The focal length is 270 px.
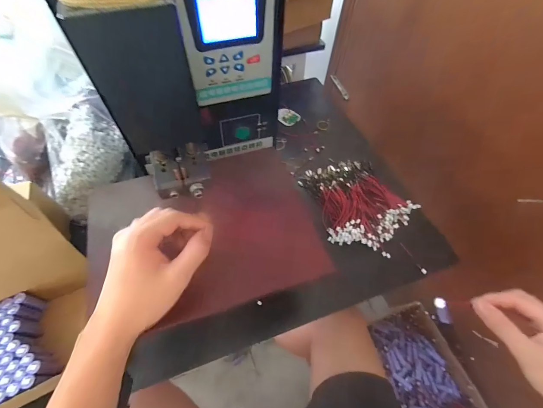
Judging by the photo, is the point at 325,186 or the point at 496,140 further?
the point at 496,140

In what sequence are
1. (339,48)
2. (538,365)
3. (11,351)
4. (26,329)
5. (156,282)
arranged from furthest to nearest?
(339,48), (26,329), (11,351), (538,365), (156,282)

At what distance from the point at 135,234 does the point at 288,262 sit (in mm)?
214

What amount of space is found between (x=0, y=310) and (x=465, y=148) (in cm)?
100.4

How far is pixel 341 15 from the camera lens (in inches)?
38.24

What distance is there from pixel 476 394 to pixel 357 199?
2.128 feet

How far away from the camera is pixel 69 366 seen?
0.730 feet

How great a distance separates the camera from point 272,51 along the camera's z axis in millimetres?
343

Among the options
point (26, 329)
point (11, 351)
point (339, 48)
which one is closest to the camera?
point (11, 351)

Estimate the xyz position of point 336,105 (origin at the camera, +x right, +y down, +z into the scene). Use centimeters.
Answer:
(26.4, -39.6, 107.5)

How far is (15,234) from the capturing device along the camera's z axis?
0.341 m

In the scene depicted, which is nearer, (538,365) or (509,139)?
(538,365)

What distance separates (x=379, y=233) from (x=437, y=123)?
0.513 meters

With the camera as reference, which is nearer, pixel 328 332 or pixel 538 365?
pixel 538 365

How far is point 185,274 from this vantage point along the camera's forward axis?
0.256 meters

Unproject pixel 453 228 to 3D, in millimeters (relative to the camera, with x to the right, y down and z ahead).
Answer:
(526, 70, 780)

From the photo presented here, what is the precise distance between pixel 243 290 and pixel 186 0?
34.3cm

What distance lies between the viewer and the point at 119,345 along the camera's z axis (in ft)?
0.748

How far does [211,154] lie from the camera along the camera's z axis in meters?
0.444

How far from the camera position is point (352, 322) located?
537 mm

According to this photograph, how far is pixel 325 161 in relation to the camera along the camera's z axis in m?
0.581

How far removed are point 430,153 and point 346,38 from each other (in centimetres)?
51.6

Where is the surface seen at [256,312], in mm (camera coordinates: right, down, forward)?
(-24, 168, 414)
